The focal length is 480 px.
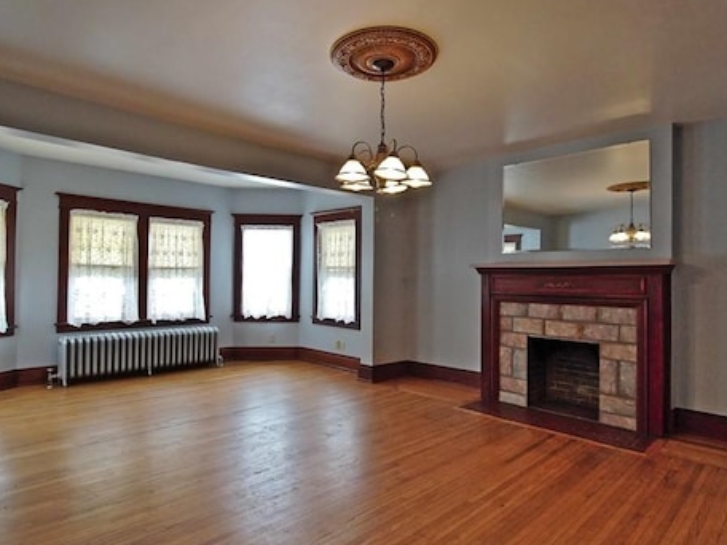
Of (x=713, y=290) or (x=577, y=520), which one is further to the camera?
(x=713, y=290)

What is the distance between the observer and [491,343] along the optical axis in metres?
5.23

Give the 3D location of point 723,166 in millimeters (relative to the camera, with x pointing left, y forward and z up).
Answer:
(-3049, 4146, 900)

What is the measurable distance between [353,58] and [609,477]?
10.6ft

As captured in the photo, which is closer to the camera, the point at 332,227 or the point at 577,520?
the point at 577,520

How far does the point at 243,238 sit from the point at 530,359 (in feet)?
14.8

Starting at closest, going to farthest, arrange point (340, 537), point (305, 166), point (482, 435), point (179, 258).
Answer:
point (340, 537)
point (482, 435)
point (305, 166)
point (179, 258)

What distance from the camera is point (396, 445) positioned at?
378cm

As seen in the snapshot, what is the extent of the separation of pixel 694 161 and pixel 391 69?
9.84ft

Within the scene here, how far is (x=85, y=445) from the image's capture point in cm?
364

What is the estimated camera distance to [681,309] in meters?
4.32

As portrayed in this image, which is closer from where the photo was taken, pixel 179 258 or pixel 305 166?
pixel 305 166

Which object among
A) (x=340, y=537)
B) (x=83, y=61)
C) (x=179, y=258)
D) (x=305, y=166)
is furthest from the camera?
(x=179, y=258)

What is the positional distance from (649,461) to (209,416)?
12.0 feet

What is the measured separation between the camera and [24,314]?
5.51 m

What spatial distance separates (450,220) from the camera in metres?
6.07

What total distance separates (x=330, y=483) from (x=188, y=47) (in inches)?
112

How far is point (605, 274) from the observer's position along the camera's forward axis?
4454 millimetres

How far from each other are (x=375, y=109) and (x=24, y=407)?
441cm

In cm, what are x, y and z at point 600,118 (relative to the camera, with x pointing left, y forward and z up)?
(-201, 413, 131)

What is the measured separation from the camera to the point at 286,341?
740 cm

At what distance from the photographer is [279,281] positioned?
743 cm

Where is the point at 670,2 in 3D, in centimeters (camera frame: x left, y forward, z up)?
(-152, 241, 134)
